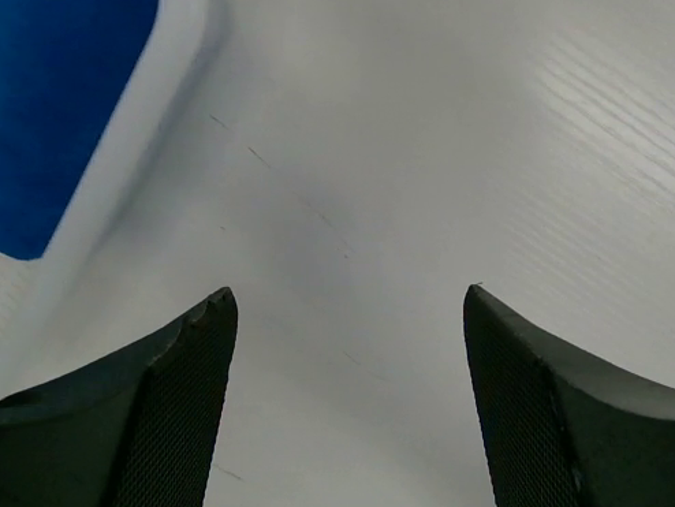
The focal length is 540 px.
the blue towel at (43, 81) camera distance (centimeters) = 21.2
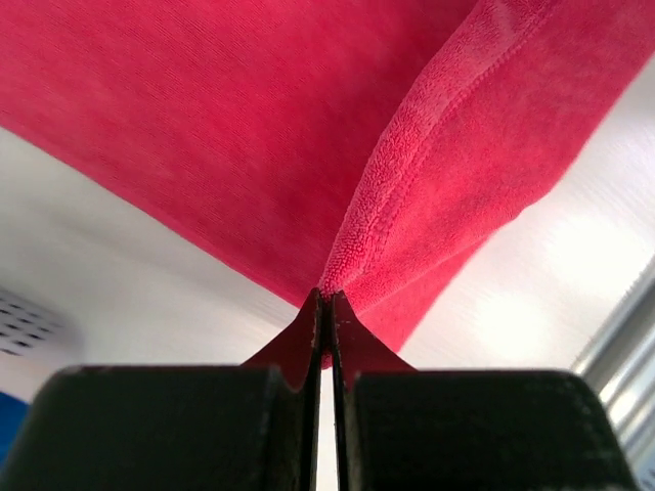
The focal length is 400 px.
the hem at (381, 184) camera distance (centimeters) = 16.5
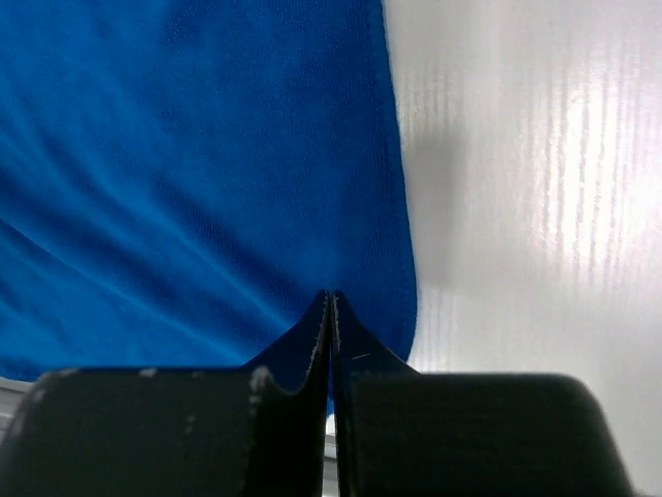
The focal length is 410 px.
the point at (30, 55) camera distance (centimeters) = 19.5
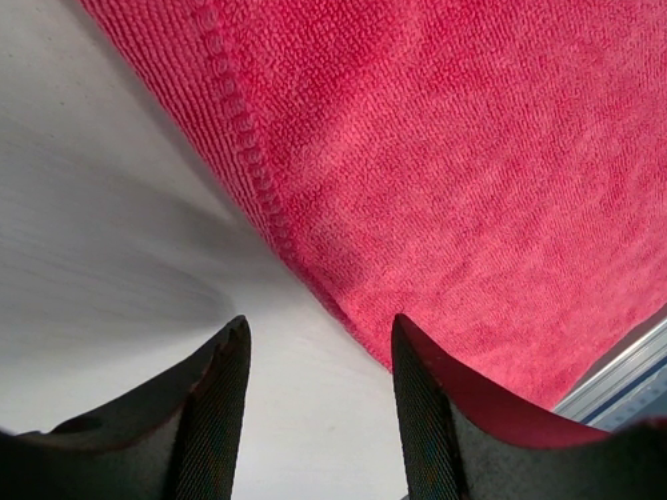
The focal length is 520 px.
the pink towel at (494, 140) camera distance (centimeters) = 14.8
